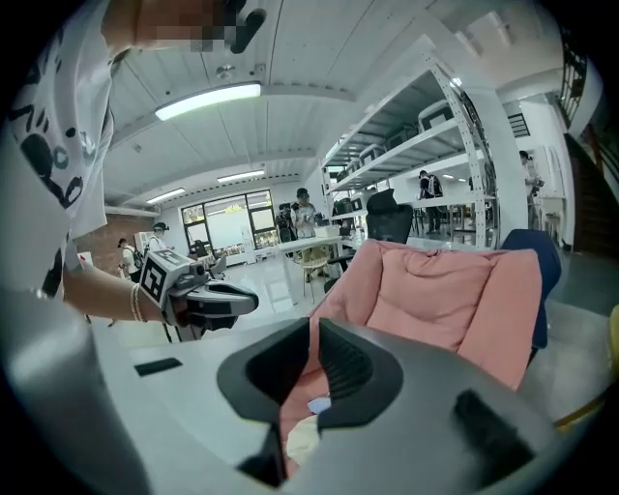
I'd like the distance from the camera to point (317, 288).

Somewhere near 2303 millimeters.

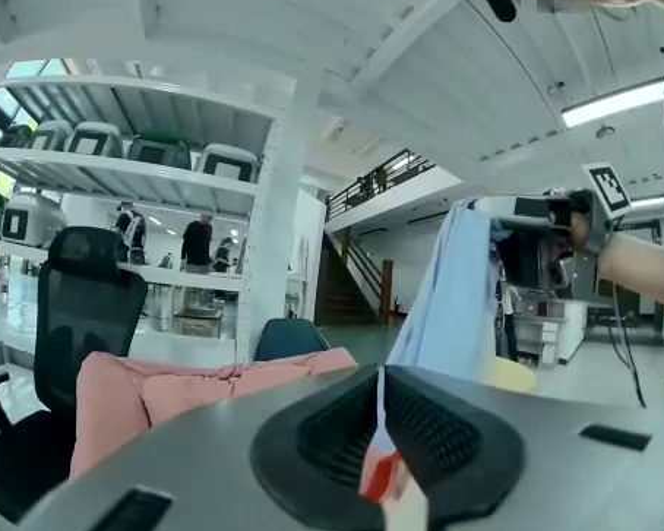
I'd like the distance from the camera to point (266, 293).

Somewhere near 1426 millimeters.

